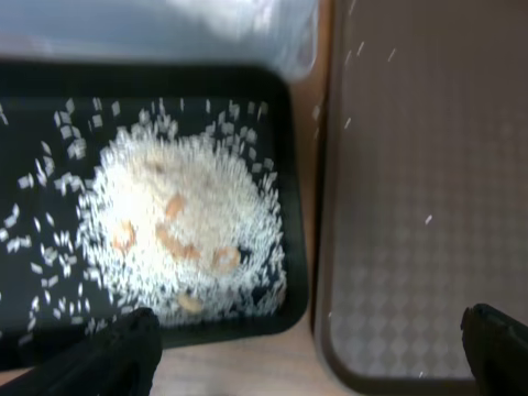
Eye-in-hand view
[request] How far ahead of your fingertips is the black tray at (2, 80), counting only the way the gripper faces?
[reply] 18.0 centimetres along the approach axis.
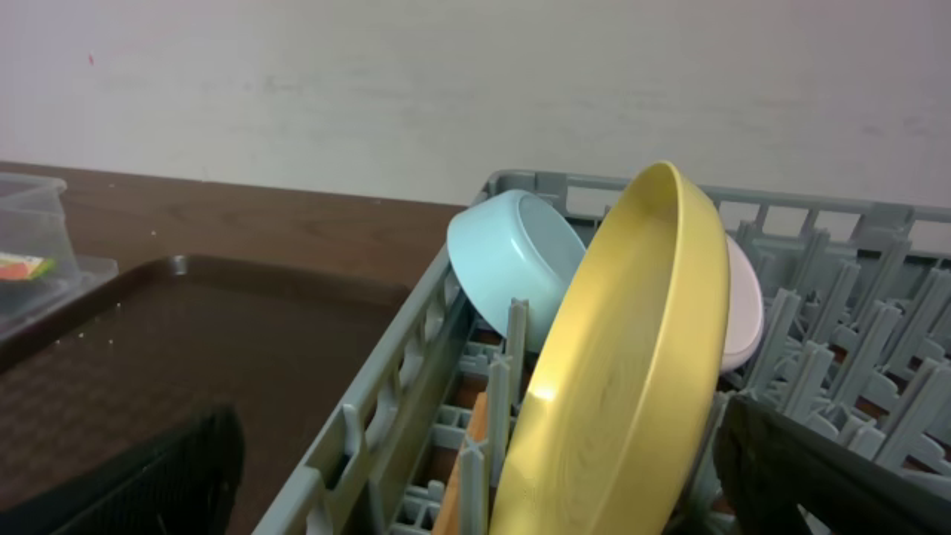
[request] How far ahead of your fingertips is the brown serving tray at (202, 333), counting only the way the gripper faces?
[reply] 26.5 centimetres along the approach axis.
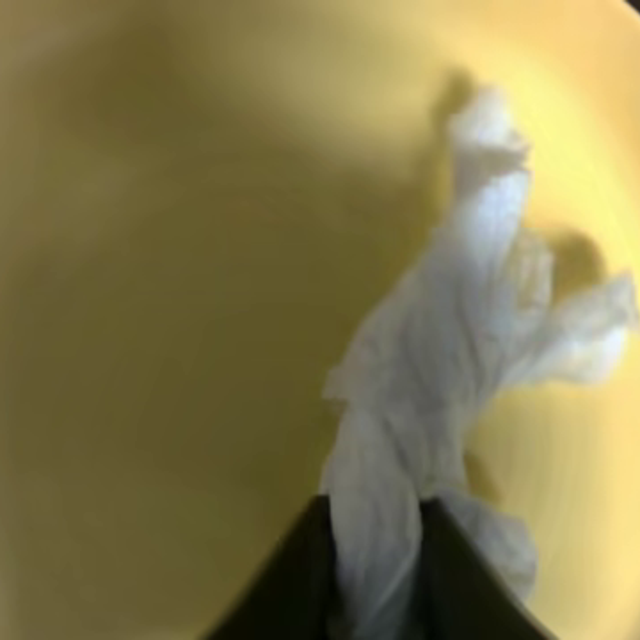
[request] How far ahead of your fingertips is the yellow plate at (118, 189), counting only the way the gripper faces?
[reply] 3.7 centimetres along the approach axis.
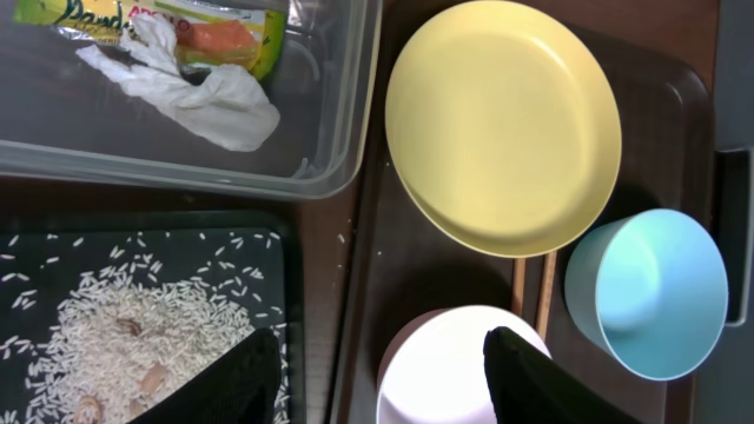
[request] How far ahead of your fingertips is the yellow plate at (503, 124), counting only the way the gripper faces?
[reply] 21.9 centimetres along the approach axis.
